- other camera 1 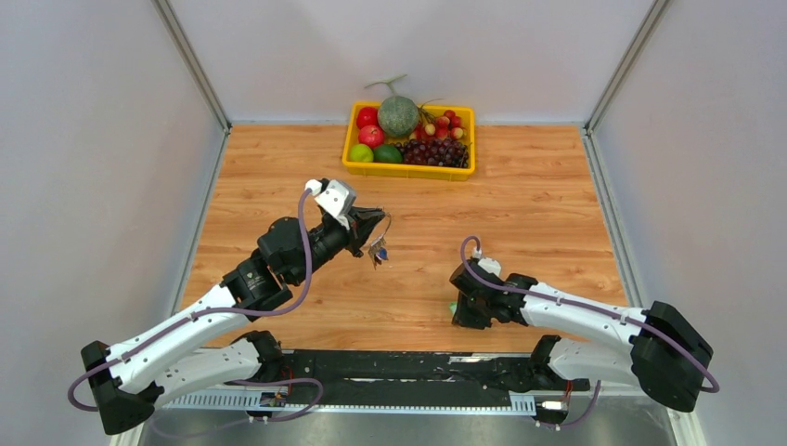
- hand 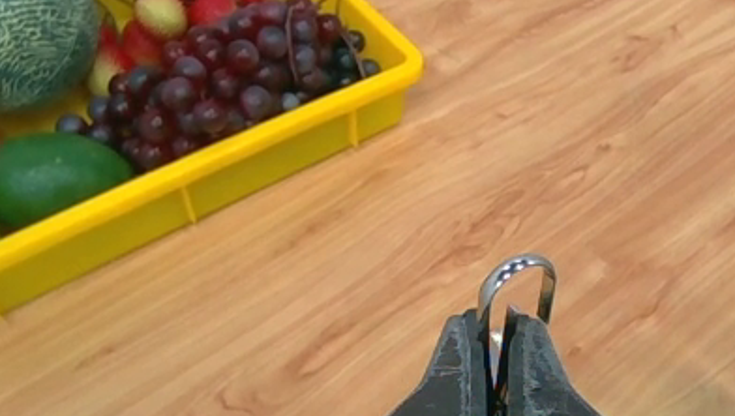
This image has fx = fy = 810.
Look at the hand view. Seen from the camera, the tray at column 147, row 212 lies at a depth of 52.7cm.
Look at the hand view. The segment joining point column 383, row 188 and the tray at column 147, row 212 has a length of 15.5cm.
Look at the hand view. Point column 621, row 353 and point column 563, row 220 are 11.0cm apart.
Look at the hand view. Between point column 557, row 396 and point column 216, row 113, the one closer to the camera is point column 557, row 396.
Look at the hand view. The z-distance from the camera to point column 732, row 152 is 59.3cm.
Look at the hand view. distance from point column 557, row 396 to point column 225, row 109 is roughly 45.2cm
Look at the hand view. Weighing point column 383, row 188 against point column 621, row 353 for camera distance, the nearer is point column 621, row 353.
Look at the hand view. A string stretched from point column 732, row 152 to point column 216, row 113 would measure 37.9cm.
